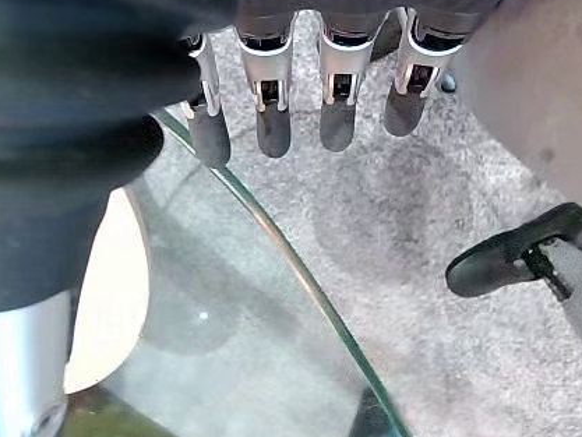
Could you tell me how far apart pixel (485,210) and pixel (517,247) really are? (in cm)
6.6 centimetres

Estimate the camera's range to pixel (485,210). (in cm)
61.5 centimetres

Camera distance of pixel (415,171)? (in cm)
61.1 centimetres

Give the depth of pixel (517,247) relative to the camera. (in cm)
59.2 centimetres

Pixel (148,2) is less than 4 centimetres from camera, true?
No

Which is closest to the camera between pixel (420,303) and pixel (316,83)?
Pixel (316,83)

